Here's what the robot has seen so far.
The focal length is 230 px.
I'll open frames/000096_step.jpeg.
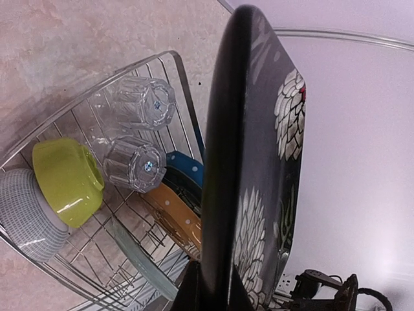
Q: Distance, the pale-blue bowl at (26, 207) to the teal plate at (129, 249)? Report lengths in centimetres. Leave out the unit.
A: 14.7
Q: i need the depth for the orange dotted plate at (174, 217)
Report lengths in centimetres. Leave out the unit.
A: 30.8
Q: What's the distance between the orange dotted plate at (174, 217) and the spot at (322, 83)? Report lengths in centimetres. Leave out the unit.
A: 68.2
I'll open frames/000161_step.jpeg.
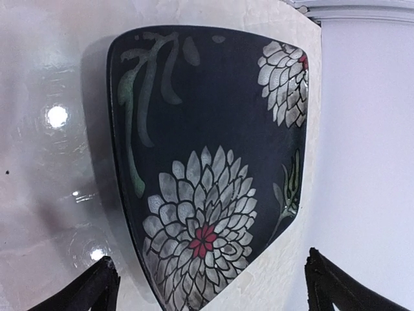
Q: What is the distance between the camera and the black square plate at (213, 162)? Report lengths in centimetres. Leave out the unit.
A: 15.4
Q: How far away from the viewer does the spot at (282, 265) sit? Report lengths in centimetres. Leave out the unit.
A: 35.9
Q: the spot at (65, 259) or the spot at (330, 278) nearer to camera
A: spot at (330, 278)
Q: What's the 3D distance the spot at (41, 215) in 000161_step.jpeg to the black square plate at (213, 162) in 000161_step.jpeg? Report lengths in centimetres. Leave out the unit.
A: 11.0
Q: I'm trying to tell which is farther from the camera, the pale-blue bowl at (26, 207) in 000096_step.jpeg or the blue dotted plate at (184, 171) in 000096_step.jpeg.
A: blue dotted plate
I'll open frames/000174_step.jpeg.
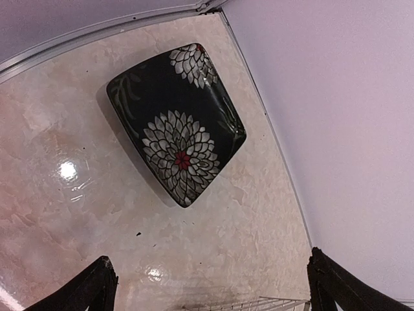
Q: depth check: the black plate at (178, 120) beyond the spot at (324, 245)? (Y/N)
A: N
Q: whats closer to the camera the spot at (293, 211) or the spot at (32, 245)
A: spot at (32, 245)
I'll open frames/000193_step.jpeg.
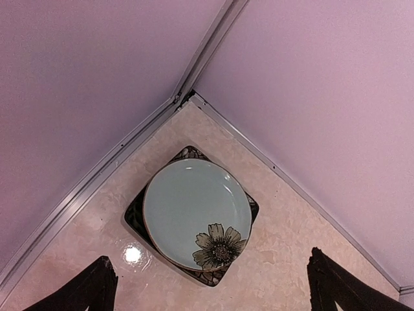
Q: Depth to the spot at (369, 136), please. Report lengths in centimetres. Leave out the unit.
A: 39.1
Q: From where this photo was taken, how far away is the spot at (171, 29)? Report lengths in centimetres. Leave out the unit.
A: 27.9
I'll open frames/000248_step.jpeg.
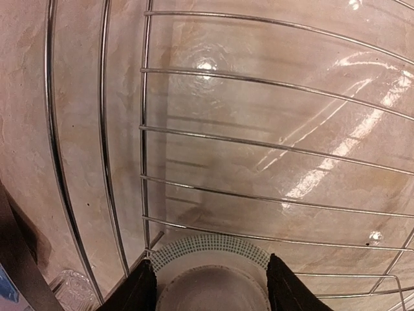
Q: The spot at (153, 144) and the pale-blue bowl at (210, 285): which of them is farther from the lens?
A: spot at (153, 144)
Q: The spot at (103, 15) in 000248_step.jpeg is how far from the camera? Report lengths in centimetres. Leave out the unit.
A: 12.1
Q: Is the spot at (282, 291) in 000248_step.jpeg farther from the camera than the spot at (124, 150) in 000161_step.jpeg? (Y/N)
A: N
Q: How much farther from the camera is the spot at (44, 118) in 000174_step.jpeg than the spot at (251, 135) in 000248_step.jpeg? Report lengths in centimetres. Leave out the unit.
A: 6.6
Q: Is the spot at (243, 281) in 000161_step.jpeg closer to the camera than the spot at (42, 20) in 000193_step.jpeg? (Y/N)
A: N
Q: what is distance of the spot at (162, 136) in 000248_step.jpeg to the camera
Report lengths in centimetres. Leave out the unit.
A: 14.6
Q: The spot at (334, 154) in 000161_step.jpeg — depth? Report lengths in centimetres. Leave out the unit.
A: 36.3
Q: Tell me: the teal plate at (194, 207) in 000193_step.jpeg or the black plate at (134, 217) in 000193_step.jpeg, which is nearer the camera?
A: black plate
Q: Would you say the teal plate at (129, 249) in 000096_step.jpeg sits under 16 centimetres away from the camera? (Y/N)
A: N
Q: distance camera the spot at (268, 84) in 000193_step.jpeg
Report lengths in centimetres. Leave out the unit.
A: 44.6
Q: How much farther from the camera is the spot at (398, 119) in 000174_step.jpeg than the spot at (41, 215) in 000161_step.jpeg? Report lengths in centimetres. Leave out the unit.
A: 26.8
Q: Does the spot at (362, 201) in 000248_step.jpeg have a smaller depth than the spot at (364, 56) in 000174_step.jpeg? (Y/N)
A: Y
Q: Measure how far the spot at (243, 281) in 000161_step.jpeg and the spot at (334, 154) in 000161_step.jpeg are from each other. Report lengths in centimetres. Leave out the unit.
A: 26.4
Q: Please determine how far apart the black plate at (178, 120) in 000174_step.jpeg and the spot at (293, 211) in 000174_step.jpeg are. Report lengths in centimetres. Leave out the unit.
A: 43.0
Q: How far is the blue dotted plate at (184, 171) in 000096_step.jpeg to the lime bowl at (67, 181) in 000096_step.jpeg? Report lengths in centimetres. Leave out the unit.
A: 18.8
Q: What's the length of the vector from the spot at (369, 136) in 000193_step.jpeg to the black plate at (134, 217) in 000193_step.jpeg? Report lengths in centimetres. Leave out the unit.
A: 46.9
